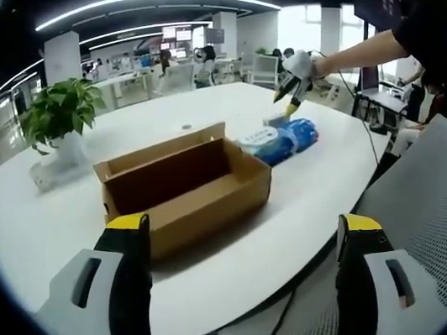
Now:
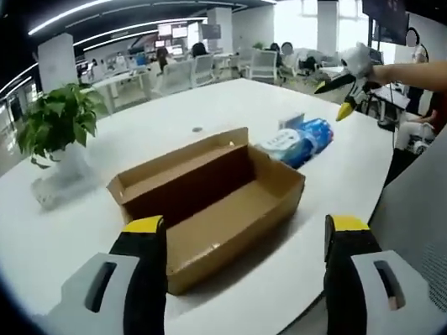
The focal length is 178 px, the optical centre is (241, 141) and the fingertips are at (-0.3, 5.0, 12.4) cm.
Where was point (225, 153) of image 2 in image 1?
[200, 145]
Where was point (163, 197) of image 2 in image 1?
[143, 180]
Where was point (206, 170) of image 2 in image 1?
[183, 159]
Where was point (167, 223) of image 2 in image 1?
[146, 205]
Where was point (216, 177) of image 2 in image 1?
[192, 166]
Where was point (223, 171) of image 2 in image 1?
[199, 162]
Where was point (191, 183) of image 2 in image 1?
[170, 170]
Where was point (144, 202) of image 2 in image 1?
[125, 182]
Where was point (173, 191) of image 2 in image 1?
[153, 175]
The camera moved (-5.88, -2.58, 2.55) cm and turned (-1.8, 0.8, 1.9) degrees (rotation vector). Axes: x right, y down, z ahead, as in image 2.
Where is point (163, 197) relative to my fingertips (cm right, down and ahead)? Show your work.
Same point in image 1: (143, 180)
Lens distortion: too large to triangulate
Estimated depth ≈ 28.3 cm
Right of the camera ≈ -13.8 cm
Down from the camera ≈ 10.1 cm
Offset = (right, down, depth) - fingertips = (-13.8, 10.1, 28.3) - (-0.3, 5.0, 12.4) = (-13.5, 5.1, 15.9) cm
Between the fingers? no
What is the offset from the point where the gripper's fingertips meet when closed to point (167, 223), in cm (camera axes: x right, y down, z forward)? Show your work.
Same point in image 1: (146, 205)
Lens distortion: too large to triangulate
Estimated depth ≈ 29.8 cm
Right of the camera ≈ -14.3 cm
Down from the camera ≈ 16.1 cm
Offset = (right, down, depth) - fingertips = (-14.3, 16.1, 29.8) - (-0.3, 5.0, 12.4) = (-14.0, 11.1, 17.4) cm
Between the fingers? no
